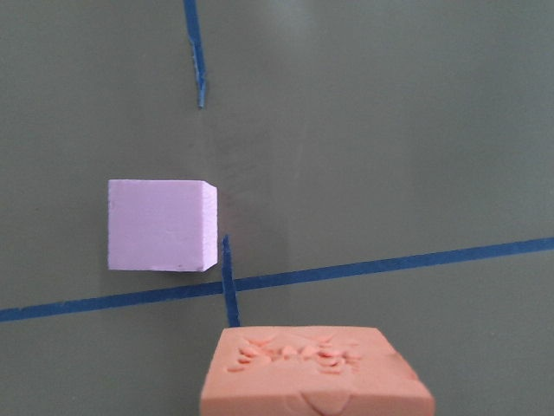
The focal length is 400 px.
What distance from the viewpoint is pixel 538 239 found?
12.61 inches

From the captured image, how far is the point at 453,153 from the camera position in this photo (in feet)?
1.057

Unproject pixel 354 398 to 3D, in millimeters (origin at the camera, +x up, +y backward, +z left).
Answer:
(-60, -130, -25)

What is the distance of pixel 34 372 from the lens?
0.311m

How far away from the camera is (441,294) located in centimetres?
31.8

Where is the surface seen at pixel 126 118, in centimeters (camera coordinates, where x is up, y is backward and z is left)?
(7.3, -32.0, 12.0)

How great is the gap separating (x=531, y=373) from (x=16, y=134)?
449 millimetres

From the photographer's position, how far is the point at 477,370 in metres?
0.316

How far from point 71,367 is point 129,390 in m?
0.048

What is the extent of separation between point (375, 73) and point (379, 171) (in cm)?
7.9

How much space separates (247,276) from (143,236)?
0.092 m

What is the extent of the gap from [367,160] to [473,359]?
0.581 feet

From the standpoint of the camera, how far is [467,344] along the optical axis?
0.316 metres

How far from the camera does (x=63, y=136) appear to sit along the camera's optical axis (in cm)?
31.9

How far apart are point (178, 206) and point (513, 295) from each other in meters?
0.267

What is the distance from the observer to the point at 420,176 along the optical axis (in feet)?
1.054

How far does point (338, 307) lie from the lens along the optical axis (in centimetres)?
31.6

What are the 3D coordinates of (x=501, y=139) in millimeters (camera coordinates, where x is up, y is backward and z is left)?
(57, -323, -180)
